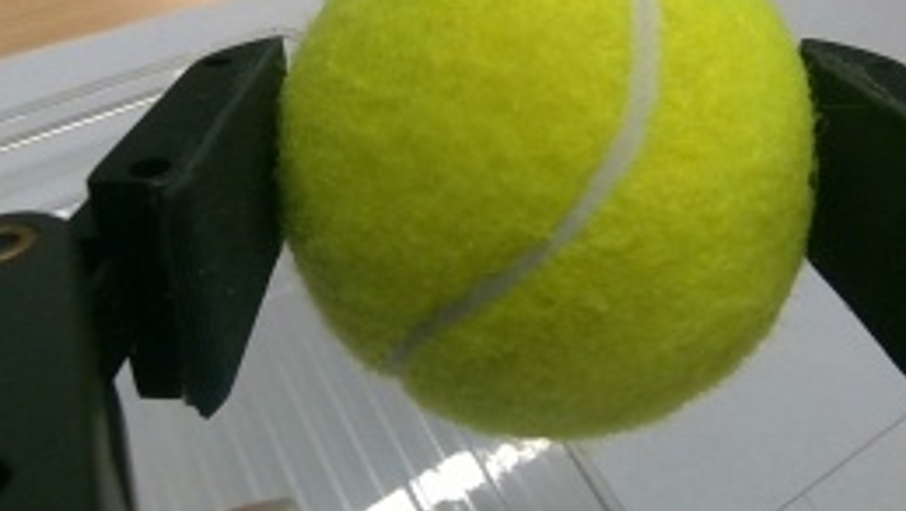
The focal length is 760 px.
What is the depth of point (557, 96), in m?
0.080
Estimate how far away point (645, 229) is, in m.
0.080
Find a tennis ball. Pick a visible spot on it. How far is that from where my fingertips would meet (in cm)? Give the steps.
Where the fingertips would meet: at (523, 124), depth ≈ 10.8 cm
Tennis ball: at (547, 124), depth ≈ 8.0 cm
Forward = object depth − fingertip depth = 8.0 − 10.8 = -2.8 cm
Right of the fingertips ≈ 0.1 cm
Down from the fingertips ≈ 0.1 cm
Straight-line distance = √(forward² + right² + down²) = √((-2.8)² + 0.1² + 0.1²) = 2.8 cm
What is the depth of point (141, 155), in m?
0.079
